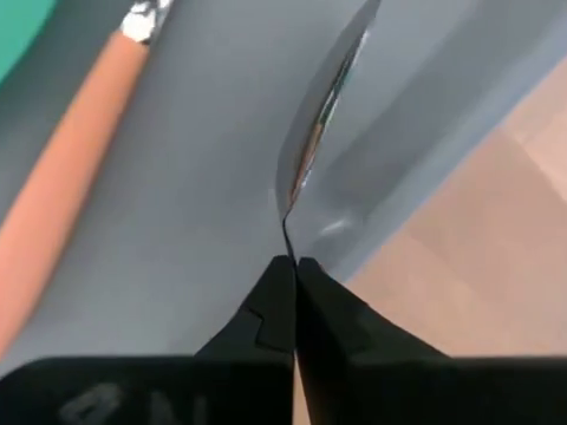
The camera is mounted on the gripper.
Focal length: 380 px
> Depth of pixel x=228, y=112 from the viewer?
0.122 meters
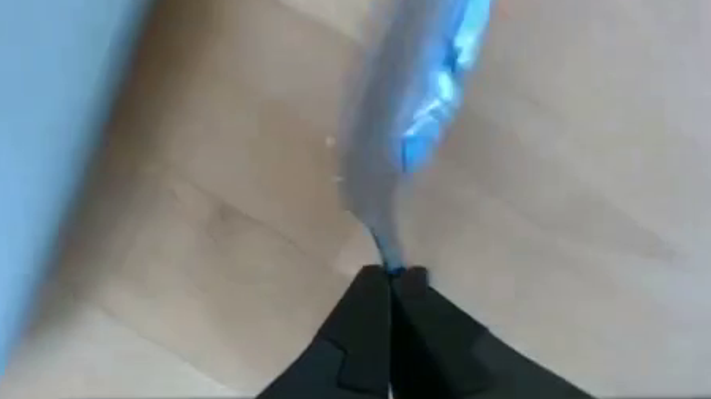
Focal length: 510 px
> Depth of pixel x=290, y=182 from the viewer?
0.118 meters
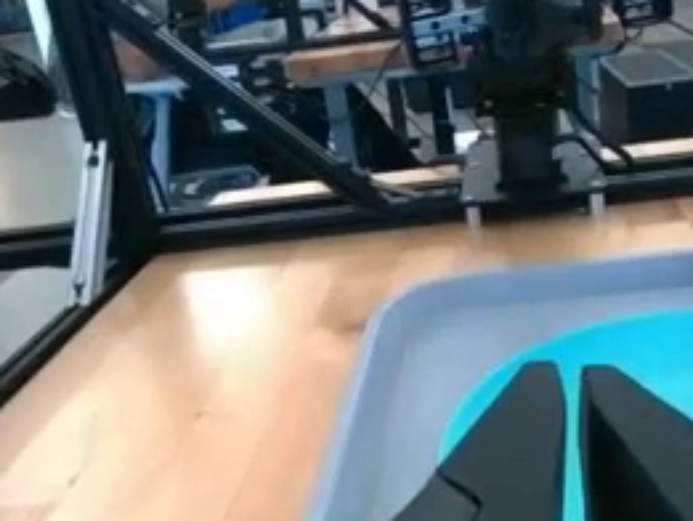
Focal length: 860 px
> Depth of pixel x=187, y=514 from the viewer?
0.429 meters
